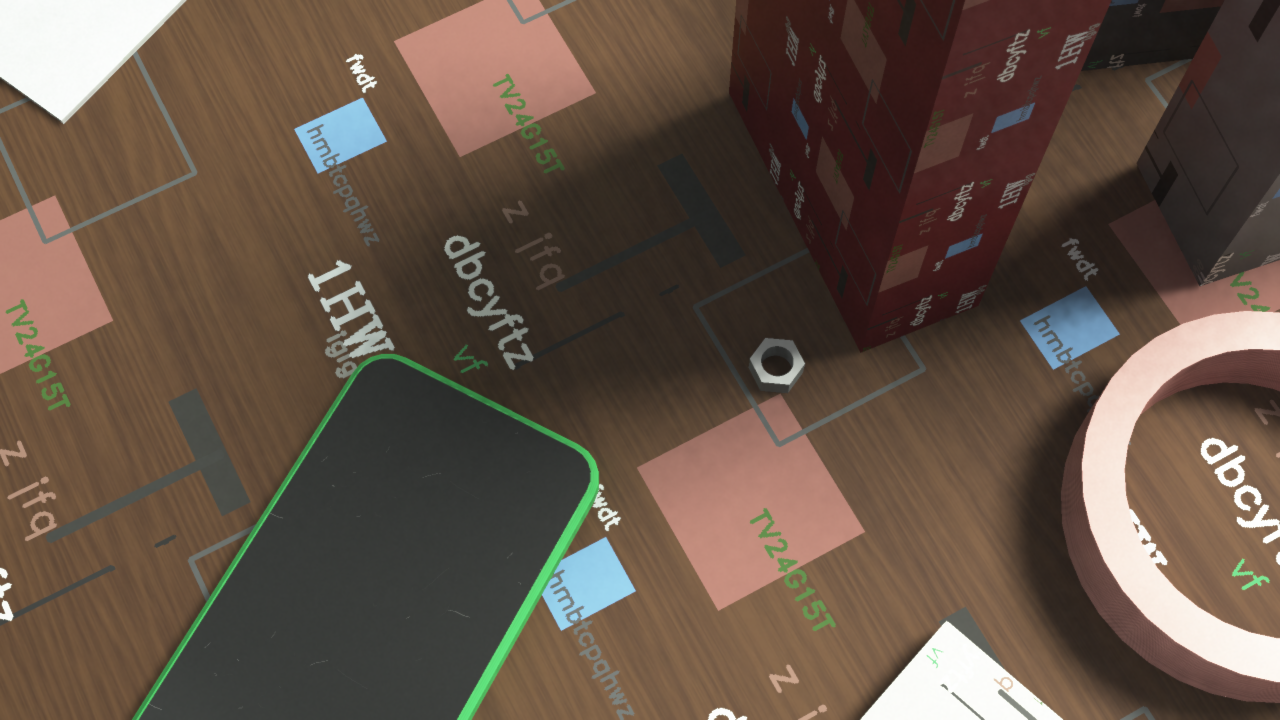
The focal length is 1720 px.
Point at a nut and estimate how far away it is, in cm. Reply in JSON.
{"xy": [776, 350], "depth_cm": 46.7}
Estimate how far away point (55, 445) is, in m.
0.462
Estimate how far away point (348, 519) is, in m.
0.445
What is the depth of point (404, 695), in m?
0.428
